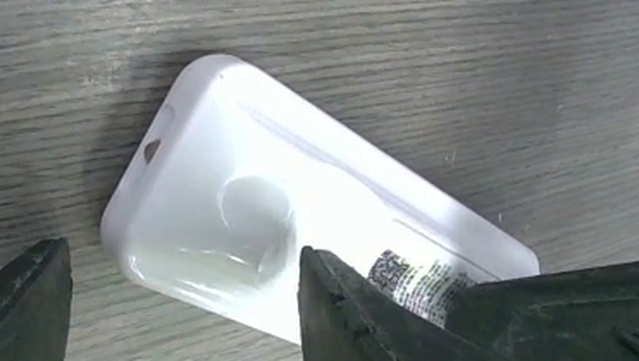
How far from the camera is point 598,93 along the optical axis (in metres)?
0.244

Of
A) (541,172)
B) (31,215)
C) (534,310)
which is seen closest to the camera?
(31,215)

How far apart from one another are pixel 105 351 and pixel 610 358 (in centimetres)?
10.8

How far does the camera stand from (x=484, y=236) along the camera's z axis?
0.650 ft

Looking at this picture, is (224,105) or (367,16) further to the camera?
(367,16)

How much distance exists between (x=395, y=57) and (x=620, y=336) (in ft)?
0.259

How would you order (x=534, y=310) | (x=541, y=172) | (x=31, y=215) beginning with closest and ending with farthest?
(x=31, y=215) → (x=534, y=310) → (x=541, y=172)

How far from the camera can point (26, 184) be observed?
0.137m

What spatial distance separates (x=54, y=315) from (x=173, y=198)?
0.104ft

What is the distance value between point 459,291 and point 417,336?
96 millimetres

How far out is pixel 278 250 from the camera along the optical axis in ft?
0.511

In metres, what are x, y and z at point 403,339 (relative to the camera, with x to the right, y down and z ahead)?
(0.010, 0.020, 0.096)

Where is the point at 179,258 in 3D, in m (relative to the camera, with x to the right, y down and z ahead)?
(-0.028, 0.015, 0.145)

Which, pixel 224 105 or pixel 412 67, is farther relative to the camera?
pixel 412 67

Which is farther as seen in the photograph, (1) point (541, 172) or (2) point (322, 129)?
(1) point (541, 172)

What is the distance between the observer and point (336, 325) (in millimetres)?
106

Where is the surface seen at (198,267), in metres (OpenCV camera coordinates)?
(-0.024, 0.017, 0.147)

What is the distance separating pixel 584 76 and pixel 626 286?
0.283 ft

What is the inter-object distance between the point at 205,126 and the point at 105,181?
0.083 ft

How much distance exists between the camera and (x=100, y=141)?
0.474 ft

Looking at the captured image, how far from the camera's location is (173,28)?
5.78 inches

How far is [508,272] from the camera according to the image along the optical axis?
205mm

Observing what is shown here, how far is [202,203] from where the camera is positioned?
144 millimetres
